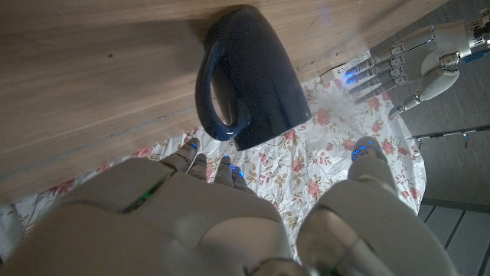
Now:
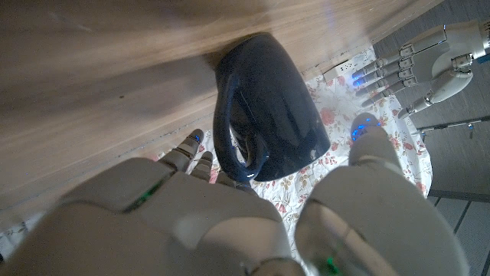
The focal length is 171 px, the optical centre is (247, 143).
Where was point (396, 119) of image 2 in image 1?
[391, 124]
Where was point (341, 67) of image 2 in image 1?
[338, 70]
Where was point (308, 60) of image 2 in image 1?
[303, 54]
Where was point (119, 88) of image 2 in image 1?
[106, 44]
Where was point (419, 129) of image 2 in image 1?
[415, 137]
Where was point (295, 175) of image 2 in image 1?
[289, 172]
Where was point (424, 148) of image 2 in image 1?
[418, 153]
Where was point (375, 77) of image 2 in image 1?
[368, 75]
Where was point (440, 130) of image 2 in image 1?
[436, 139]
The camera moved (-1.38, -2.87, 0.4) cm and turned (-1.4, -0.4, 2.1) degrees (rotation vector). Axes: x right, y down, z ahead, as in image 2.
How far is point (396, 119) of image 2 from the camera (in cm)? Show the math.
Match in image 1: (391, 124)
Lens distortion: small
Corrected for the turn = (391, 124) rotated by (1.4, 0.4, -2.1) degrees = (393, 114)
Shift in y = 114 - 119 = -5 px, too small to triangulate
Depth ≈ 85.2 cm
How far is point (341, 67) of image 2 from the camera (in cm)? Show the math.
Match in image 1: (338, 70)
Lens distortion: small, but non-square pixels can throw off triangulation
Depth ≈ 77.1 cm
